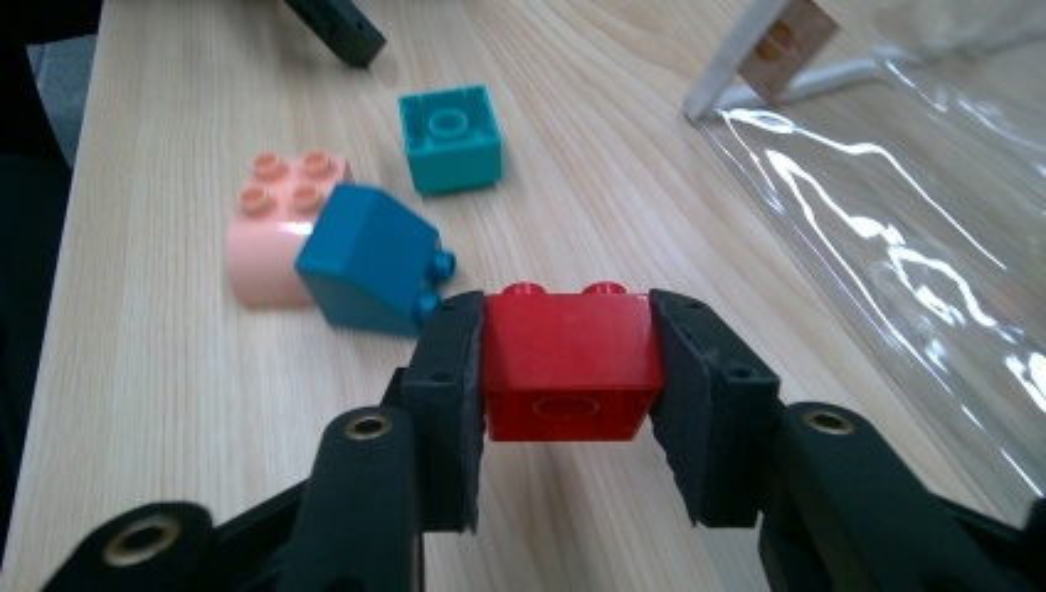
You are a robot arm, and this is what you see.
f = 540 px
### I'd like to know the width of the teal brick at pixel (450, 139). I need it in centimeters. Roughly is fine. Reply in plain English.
The width across the teal brick at pixel (450, 139) works out to 3cm.

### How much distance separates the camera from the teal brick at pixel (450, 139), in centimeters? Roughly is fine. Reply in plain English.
The teal brick at pixel (450, 139) has a depth from the camera of 18cm.

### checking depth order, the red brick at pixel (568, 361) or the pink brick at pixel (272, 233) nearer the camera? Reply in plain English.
Comparing the red brick at pixel (568, 361) and the pink brick at pixel (272, 233), the smaller distance from the camera belongs to the red brick.

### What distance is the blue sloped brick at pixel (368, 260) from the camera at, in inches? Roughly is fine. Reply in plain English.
The blue sloped brick at pixel (368, 260) sits 6in from the camera.

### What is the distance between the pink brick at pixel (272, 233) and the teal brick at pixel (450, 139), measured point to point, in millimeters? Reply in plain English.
The real-world distance between the pink brick at pixel (272, 233) and the teal brick at pixel (450, 139) is approximately 65mm.

